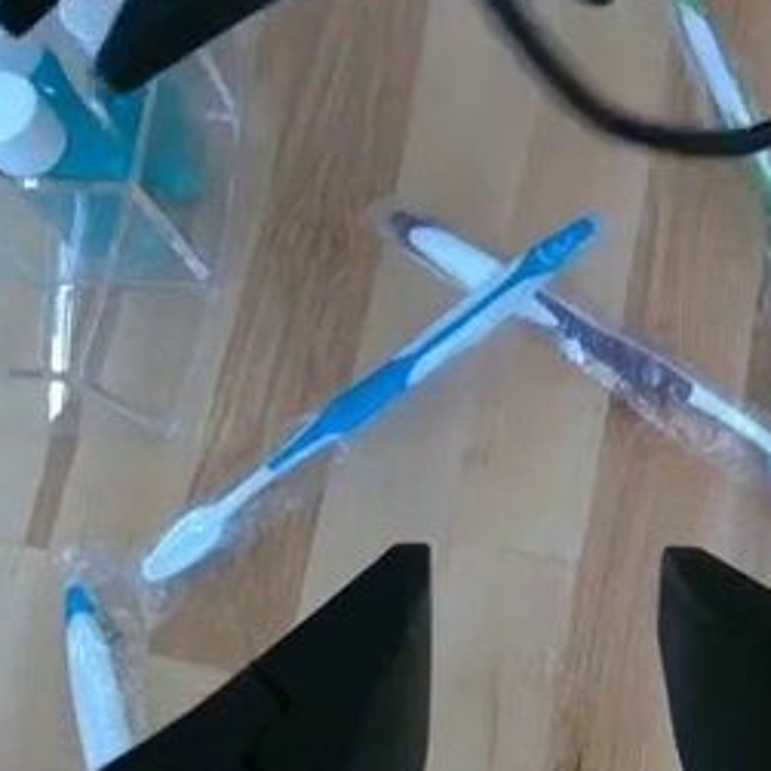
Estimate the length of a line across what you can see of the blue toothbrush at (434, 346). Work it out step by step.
Physical size ~ 18.7 cm
Opposite edges: (143, 576), (594, 221)
Size in pixels = sqrt((594 - 143)**2 + (576 - 221)**2) = 574 px
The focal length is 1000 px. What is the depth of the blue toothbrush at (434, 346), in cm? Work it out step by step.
Depth = focal length * physical size / size in pixels = 1000 * 18.7 / 574 = 32.6 cm
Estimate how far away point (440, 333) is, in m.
0.329
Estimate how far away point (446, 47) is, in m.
0.374
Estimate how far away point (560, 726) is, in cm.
31.0
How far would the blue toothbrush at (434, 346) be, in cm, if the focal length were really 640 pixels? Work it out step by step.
Depth = focal length * physical size / size in pixels = 640 * 18.7 / 574 = 20.9 cm
